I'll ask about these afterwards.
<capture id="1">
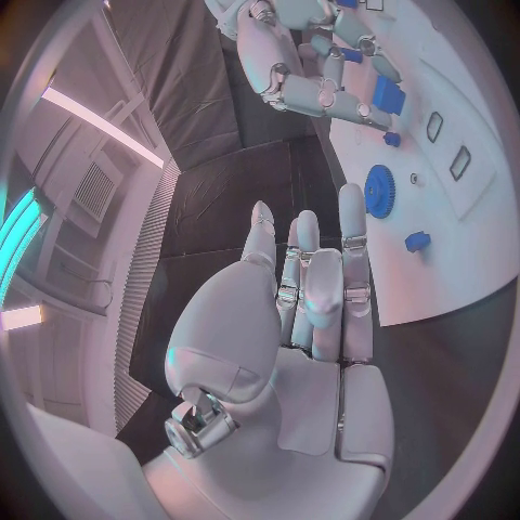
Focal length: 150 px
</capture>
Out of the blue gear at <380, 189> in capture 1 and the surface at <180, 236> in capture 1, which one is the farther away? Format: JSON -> {"value": "surface at <180, 236> in capture 1"}
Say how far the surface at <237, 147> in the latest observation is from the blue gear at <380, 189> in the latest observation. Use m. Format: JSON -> {"value_m": 1.286}
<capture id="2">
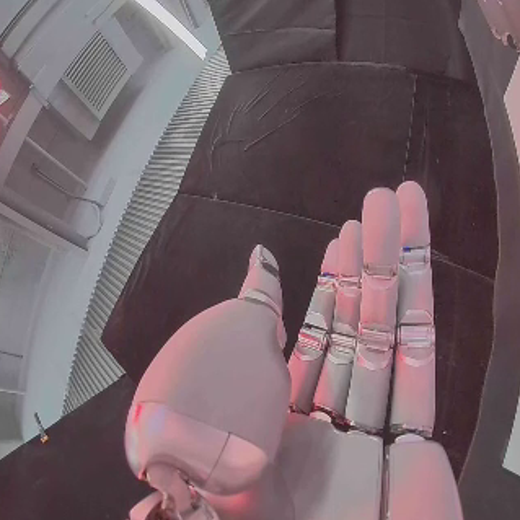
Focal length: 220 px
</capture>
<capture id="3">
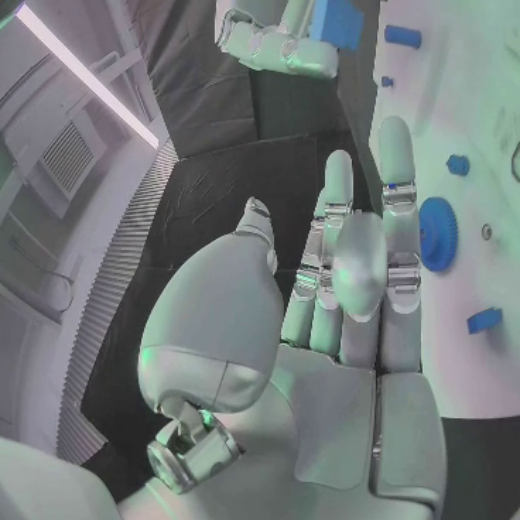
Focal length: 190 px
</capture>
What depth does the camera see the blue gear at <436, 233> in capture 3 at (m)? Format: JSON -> {"value_m": 0.127}
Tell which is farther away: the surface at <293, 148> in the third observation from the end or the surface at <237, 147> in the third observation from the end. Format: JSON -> {"value": "surface at <237, 147> in the third observation from the end"}
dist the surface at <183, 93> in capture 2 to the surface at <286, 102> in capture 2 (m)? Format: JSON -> {"value_m": 1.103}
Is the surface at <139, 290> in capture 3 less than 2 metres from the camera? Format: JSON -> {"value": true}
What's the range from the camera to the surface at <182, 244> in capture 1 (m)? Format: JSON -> {"value_m": 1.005}
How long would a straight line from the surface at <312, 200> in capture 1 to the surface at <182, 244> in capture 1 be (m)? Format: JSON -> {"value_m": 0.927}
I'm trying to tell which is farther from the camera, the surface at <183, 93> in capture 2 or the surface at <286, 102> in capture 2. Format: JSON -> {"value": "surface at <183, 93> in capture 2"}
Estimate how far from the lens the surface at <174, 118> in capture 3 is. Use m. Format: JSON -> {"value_m": 1.144}
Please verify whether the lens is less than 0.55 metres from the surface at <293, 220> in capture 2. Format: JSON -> {"value": false}
